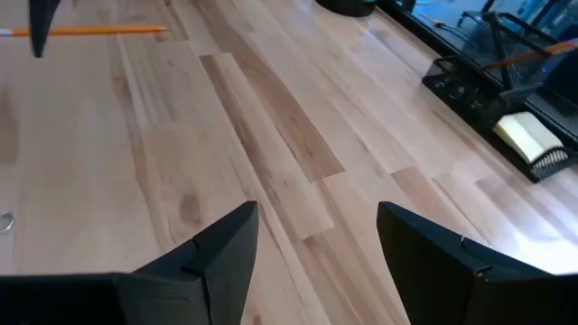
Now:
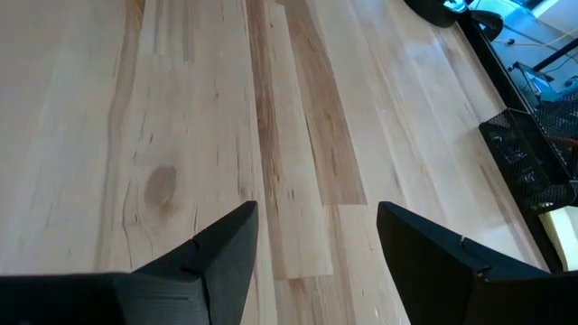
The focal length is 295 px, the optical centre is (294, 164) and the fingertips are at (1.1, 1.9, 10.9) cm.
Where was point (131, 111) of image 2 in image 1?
[150, 167]
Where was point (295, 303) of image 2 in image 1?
[313, 254]
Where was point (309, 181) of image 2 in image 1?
[294, 170]
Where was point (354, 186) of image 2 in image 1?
[330, 161]
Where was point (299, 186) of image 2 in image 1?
[288, 176]
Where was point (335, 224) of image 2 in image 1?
[324, 192]
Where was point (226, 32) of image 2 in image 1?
[195, 90]
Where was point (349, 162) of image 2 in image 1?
[320, 146]
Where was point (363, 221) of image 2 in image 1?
[346, 182]
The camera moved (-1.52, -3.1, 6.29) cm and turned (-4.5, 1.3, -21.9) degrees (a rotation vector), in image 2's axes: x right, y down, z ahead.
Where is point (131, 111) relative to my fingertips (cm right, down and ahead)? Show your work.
In image 1: (150, 167)
Lens distortion: small
With the camera's turn undone = (150, 167) rotated by (4.5, -1.3, 21.9) degrees = (154, 88)
Shift in x = 154 - 131 = 23 px
Pixels from centre = 154 - 294 = -140 px
Depth = (focal length * move right - pixels from centre * move ahead) / shift = (295 * (-1.52) - (-140) * 6.29) / 23 = (-448.4 - (-880.6)) / 23 = 432.2 / 23 = 18.8 cm
Right of the camera = (x - centre x) * depth / focal length = (131 - 294) * 18.8 / 295 = -10.4 cm
Down from the camera = (y - centre y) * depth / focal length = (111 - 164) * 18.8 / 295 = -3.4 cm
Offset = (right, down, depth) - fingertips = (-10.4, -3.4, 18.8) - (1.1, 1.9, 10.9) = (-11.5, -5.3, 7.9) cm
Would the fingertips close on that exact spot? no
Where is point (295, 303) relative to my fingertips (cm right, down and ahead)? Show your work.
In image 1: (313, 254)
Lens distortion: small
With the camera's turn undone = (313, 254) rotated by (4.5, -1.3, 21.9) degrees = (276, 229)
Shift in y = 229 - 303 = -74 px
Pixels from centre = 229 - 164 = 65 px
Depth = (focal length * move down - pixels from centre * move ahead) / shift = (295 * (-3.1) - 65 * 6.29) / (-74) = (-914.5 - 408.85) / (-74) = -1323.35 / (-74) = 17.9 cm
Right of the camera = (x - centre x) * depth / focal length = (295 - 294) * 17.9 / 295 = 0.1 cm
Down from the camera = (y - centre y) * depth / focal length = (303 - 164) * 17.9 / 295 = 8.4 cm
Offset = (right, down, depth) - fingertips = (0.1, 8.4, 17.9) - (1.1, 1.9, 10.9) = (-1.0, 6.5, 7.0) cm
Would the fingertips close on that exact spot? no
